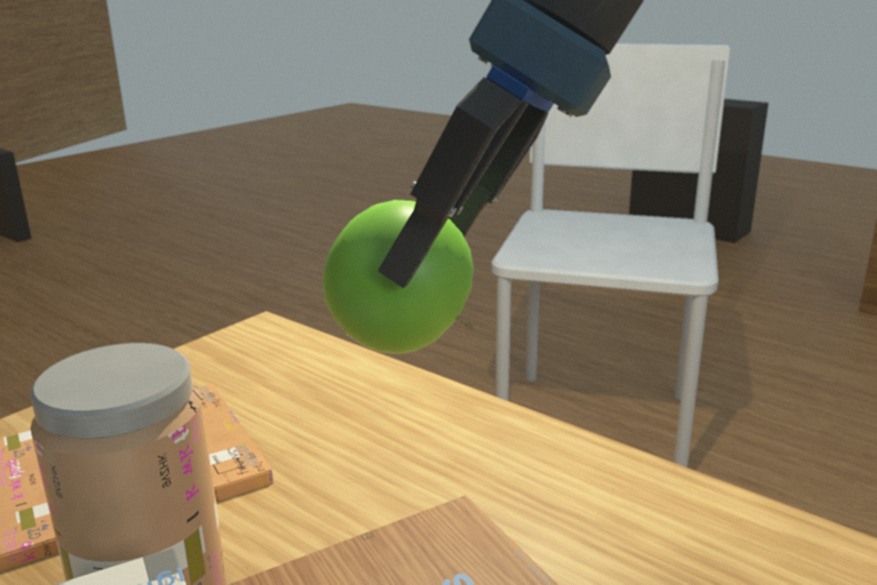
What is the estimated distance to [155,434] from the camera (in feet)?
1.24

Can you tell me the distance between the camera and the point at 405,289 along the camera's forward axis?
39.0 centimetres

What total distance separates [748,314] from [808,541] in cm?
214.1

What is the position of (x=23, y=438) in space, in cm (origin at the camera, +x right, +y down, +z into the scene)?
(-30.4, 10.7, 59.1)

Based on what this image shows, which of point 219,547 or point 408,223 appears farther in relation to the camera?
point 219,547

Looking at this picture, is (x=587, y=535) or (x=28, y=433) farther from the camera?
(x=28, y=433)

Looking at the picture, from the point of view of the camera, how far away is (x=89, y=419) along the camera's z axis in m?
0.36

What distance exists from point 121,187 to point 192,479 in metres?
3.98

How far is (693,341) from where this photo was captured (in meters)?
1.56

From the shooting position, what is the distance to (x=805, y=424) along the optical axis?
6.261 ft

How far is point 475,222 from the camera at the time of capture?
3428mm

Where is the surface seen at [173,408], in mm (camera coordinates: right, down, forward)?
(-126, 55, 384)

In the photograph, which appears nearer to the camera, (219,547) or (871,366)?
(219,547)

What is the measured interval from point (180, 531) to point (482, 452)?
0.25 metres

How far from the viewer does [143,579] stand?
1.118 ft

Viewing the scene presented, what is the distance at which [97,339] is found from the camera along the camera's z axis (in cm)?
239.6

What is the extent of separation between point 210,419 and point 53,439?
243 millimetres

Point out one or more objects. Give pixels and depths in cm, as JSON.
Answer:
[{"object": "jar", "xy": [127, 462], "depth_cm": 37.1}]
